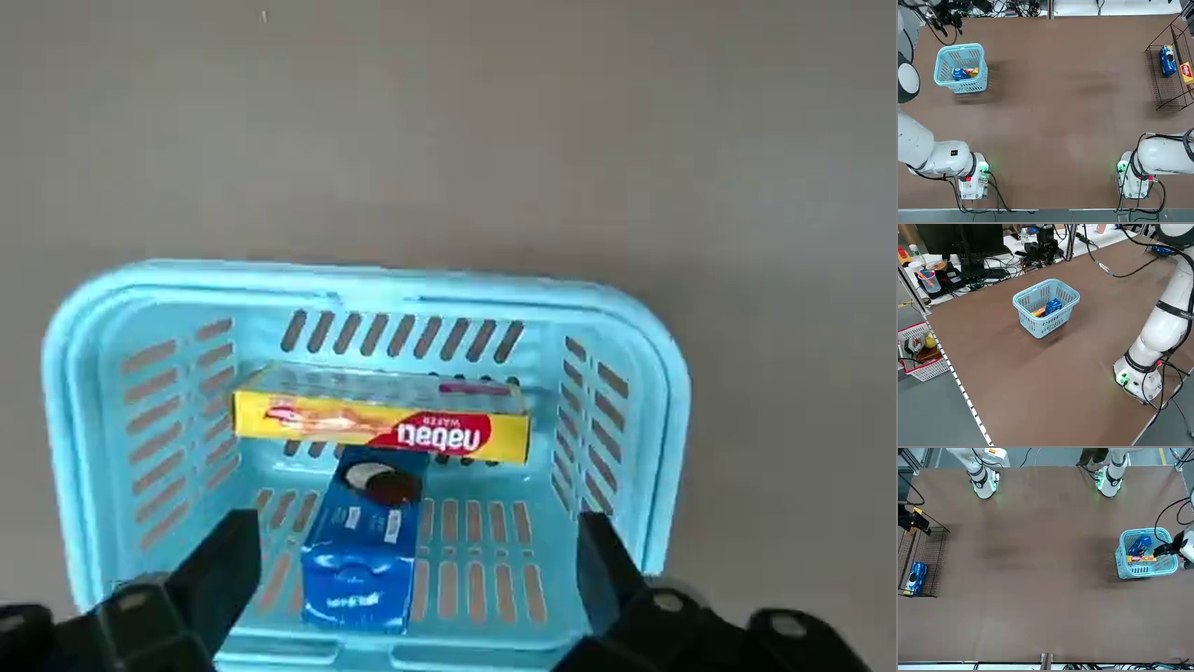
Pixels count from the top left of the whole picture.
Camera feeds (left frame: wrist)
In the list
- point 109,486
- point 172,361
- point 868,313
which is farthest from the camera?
point 868,313

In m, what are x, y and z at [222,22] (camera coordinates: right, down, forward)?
(-0.165, -0.235, 0.392)

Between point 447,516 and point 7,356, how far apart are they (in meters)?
0.393

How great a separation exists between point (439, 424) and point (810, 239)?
0.327m

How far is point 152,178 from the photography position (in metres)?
0.419

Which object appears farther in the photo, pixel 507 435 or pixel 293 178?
pixel 293 178

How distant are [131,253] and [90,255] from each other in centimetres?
3.3

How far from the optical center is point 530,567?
1.253 feet

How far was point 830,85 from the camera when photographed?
397mm

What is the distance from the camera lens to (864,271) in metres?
0.429

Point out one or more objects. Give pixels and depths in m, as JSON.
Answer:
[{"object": "yellow-orange packet", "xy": [381, 416], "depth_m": 0.356}, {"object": "blue packet", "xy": [357, 546], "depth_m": 0.298}]

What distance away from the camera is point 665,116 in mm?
404

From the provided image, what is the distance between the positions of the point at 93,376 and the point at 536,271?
0.305 meters

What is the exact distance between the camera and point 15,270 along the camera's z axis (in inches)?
17.19

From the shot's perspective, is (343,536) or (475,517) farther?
(475,517)

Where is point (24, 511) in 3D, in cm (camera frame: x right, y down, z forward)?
(-38.7, 15.3, 49.0)

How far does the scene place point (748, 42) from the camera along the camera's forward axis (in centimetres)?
39.1

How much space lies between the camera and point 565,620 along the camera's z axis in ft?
1.094
